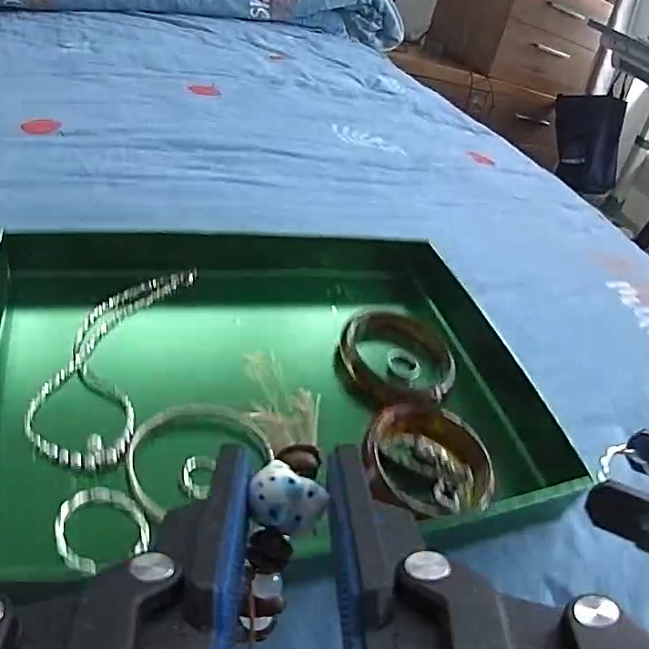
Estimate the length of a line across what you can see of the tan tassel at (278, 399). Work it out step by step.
Physical size ~ 3.6 cm
Opposite edges: (254, 402), (318, 396)
Size in the image = sqrt((318 - 254)**2 + (402 - 396)**2) = 64 px
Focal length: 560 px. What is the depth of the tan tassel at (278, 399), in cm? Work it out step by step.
Depth = focal length * physical size / size in the image = 560 * 3.6 / 64 = 31.5 cm
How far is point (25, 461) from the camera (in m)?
0.231
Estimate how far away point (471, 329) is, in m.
0.355
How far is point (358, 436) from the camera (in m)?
0.289
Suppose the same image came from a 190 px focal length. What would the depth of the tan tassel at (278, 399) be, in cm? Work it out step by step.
Depth = focal length * physical size / size in the image = 190 * 3.6 / 64 = 10.7 cm
